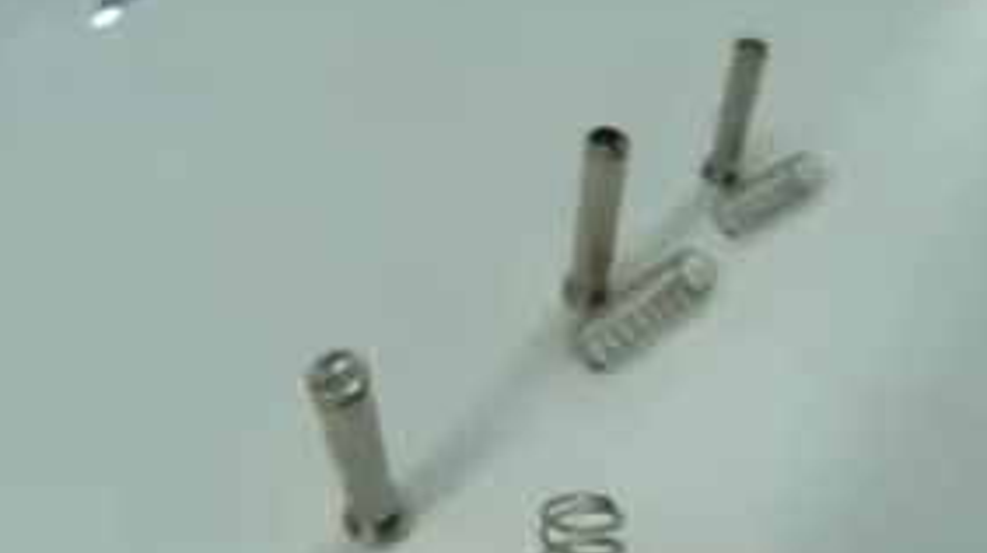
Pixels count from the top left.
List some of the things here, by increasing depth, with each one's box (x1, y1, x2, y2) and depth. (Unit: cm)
metal pin: [304, 350, 410, 546]; 13.2 cm
metal pin: [564, 126, 630, 312]; 20.5 cm
metal pin: [704, 38, 766, 186]; 24.1 cm

